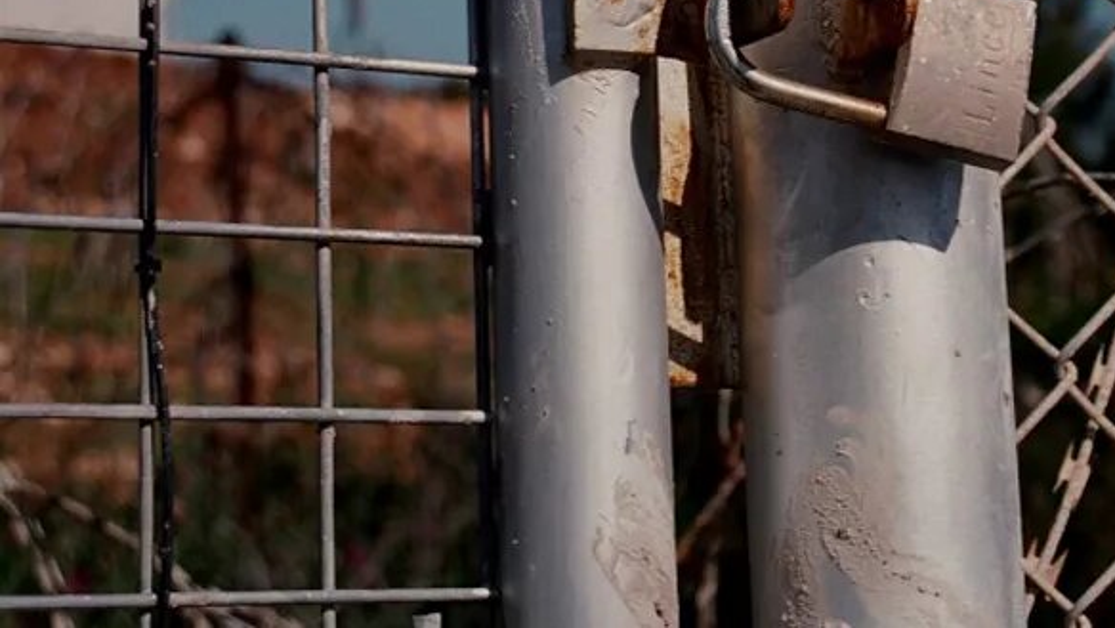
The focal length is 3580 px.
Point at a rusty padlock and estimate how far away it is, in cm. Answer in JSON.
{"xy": [926, 71], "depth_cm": 83.9}
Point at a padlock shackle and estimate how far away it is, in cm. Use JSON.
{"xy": [772, 81], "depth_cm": 82.1}
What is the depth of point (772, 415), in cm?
84.9
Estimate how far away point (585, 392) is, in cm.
82.4
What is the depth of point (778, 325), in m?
0.851
